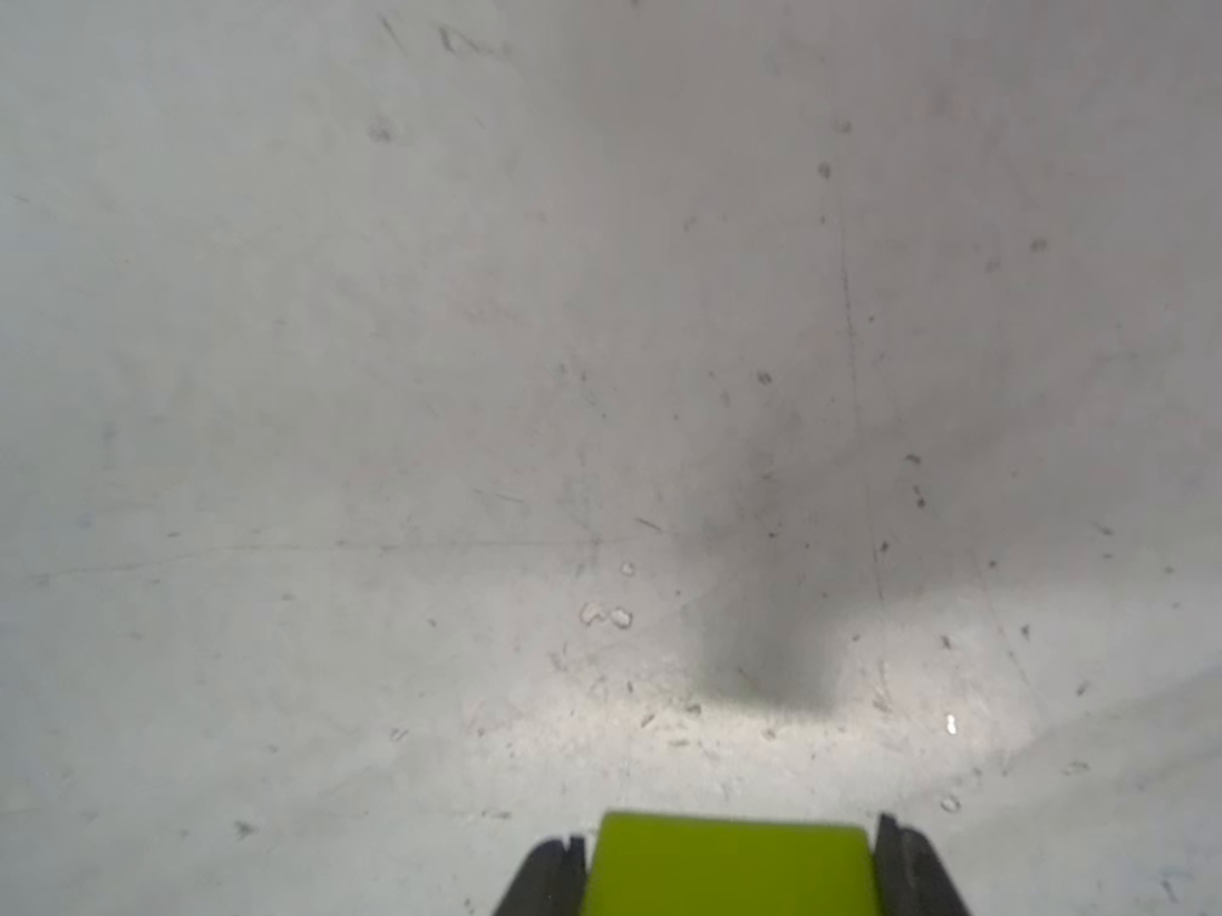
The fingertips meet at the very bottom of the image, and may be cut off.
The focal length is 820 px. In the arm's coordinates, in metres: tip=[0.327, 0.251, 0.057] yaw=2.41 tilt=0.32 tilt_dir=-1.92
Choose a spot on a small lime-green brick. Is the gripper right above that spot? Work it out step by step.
Small lime-green brick: at (728, 912)
Going straight down, the gripper lands at: (730, 883)
Gap right in the image ~ 0.002 m
Gap up in the image ~ 0.007 m (as if seen from straight overhead; perspective puts the point's pixel below the landing spot)
Image right, in the arm's axes = (cos(yaw), sin(yaw)) = (cos(2.41), sin(2.41)) = (-0.744, 0.668)
Image up, in the arm's axes = (-sin(yaw), cos(yaw)) = (-0.668, -0.744)
Move = gap right * image right + gap up * image up = 0.002 * (-0.744, 0.668) + 0.007 * (-0.668, -0.744) = (-0.006, -0.004) m
New position = tip + move = (0.327, 0.251) + (-0.006, -0.004) = (0.321, 0.247) m
Distance to move = sqrt((-0.006)**2 + (-0.004)**2) = 0.007 m
Lined up (within 0.02 m)? 0.007 < 0.02, so yes
